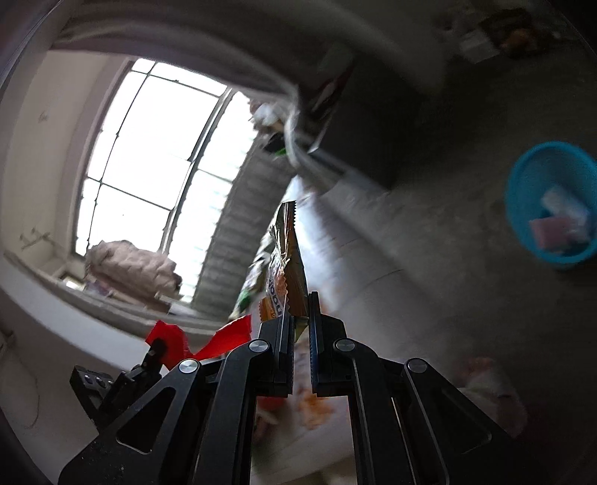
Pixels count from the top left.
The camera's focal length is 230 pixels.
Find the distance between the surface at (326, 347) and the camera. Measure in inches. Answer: 3.2 in
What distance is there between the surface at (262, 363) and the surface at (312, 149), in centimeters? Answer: 91.9 cm
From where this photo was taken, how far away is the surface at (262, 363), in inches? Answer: 2.9 in
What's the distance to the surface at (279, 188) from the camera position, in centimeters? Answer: 224.1 cm
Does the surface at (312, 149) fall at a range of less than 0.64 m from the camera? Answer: no
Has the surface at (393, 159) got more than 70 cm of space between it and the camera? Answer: yes
